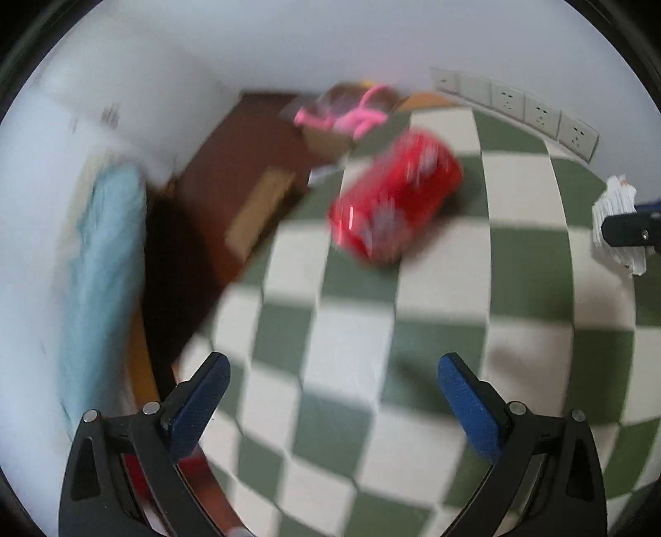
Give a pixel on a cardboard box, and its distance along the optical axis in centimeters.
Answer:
[331,139], 66.6 centimeters

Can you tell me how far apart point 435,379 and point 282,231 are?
7.99 inches

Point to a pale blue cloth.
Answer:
(103, 269)

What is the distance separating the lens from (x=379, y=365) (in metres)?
0.173

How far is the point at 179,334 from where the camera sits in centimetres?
109.8

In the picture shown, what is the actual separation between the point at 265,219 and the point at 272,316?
524 mm

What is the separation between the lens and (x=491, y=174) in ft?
0.539

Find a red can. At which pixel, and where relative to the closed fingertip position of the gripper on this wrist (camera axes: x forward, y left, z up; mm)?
(395, 203), offset (22, -40, 84)

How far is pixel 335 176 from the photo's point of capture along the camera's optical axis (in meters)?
0.247

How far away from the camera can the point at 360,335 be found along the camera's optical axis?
0.187 metres

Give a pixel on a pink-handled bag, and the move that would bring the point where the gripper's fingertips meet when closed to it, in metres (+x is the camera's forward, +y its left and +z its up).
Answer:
[351,112], offset (0.469, -0.053, 0.509)

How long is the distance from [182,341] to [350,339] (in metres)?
1.188

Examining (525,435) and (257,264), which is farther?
(257,264)

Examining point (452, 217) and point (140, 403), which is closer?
point (452, 217)

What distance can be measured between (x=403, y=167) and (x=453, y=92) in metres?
0.517

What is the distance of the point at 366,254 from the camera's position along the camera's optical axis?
16.5 cm

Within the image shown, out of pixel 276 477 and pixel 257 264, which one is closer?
pixel 276 477

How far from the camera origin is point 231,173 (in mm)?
1283

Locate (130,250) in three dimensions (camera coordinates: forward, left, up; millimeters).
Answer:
(764, 802, 119)

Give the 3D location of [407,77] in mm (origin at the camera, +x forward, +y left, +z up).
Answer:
(484, -195, 533)

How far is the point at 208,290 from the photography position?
105.0 centimetres
